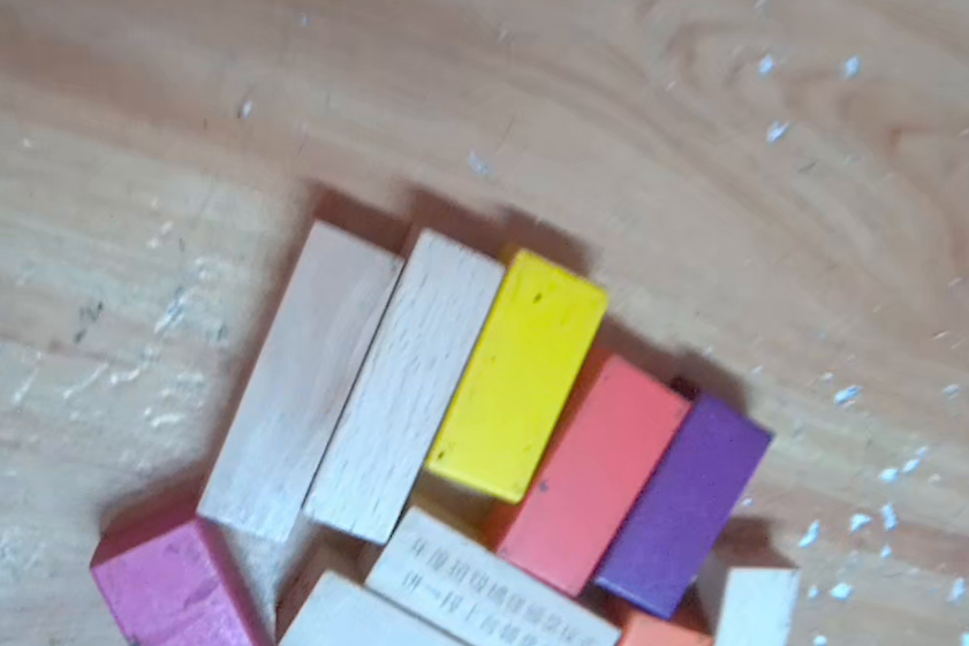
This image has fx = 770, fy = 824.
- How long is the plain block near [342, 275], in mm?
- 76mm.
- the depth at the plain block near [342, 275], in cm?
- 19.4cm.
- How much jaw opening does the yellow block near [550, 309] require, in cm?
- 2.8cm.
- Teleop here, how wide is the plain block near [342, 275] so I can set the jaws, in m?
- 0.025m.
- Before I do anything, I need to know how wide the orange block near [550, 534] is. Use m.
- 0.029m.
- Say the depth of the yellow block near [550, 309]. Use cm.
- 20.3cm.
